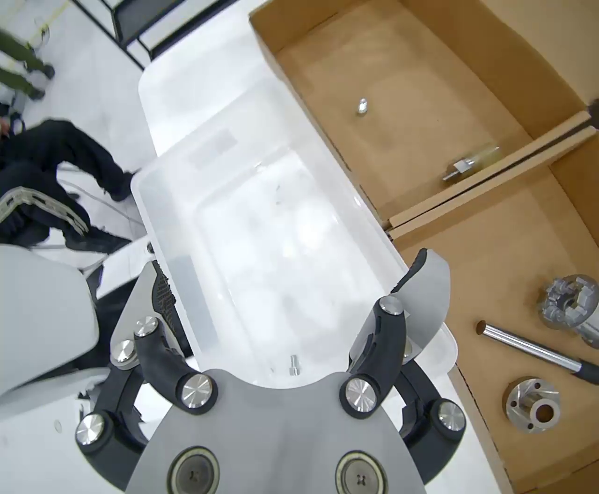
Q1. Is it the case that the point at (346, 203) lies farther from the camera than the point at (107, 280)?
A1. No.

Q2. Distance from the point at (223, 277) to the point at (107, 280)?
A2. 28 inches.

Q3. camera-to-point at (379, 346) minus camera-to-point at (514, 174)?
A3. -4 inches.

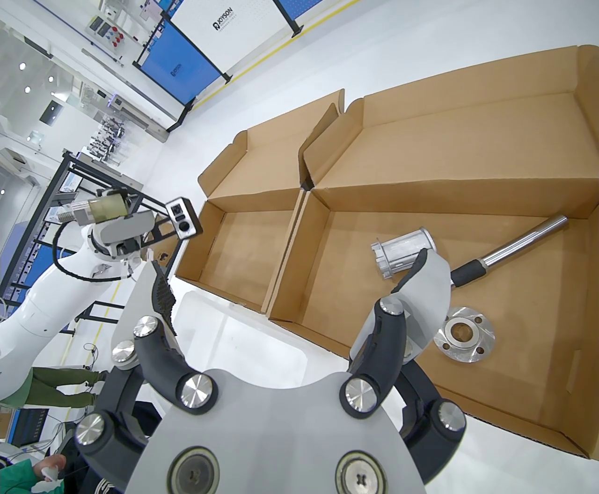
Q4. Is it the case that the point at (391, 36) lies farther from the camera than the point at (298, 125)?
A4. Yes.

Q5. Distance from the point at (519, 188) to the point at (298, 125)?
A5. 17 inches.

